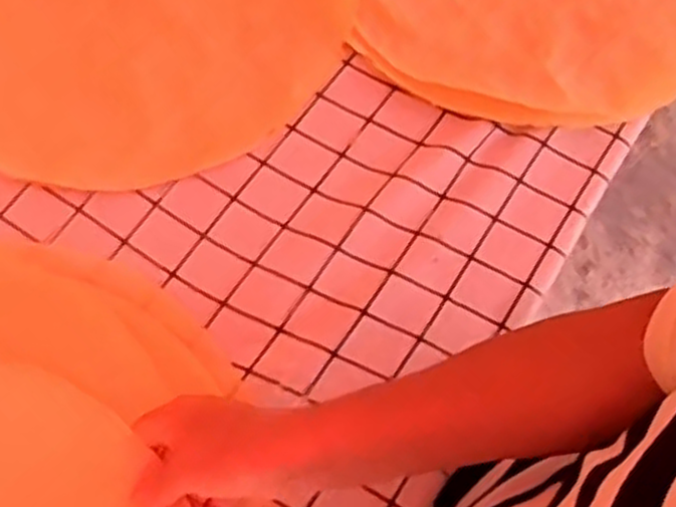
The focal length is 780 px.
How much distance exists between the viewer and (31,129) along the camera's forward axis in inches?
22.05

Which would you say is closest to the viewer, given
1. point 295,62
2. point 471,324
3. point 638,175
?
point 471,324

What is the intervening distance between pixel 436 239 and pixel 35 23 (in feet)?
1.094

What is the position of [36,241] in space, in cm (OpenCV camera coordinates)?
(-20.5, -0.9, 53.8)

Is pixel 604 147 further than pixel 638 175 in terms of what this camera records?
No

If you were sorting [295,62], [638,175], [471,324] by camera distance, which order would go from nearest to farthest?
[471,324]
[295,62]
[638,175]

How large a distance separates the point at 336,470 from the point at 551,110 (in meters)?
0.298

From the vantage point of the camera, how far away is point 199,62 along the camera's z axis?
58.7cm

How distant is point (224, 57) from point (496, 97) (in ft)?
0.672

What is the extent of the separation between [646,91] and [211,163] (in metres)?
0.323

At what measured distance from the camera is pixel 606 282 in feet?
4.434

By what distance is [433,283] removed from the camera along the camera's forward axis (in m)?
0.535

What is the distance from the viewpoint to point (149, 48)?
0.584 meters

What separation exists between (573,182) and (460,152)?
3.33 inches

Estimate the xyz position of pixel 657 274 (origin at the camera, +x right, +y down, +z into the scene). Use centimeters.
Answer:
(55.9, 3.6, 136.0)

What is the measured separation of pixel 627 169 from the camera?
1.388m

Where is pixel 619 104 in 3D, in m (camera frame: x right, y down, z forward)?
(0.206, -0.109, 0.566)

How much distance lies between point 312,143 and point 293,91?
1.74 inches

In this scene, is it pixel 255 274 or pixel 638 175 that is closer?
pixel 255 274

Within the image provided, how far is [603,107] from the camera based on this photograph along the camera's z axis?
0.564 meters

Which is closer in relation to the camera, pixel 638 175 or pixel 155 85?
pixel 155 85

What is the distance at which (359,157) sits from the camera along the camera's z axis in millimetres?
565

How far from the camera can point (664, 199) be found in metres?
1.385
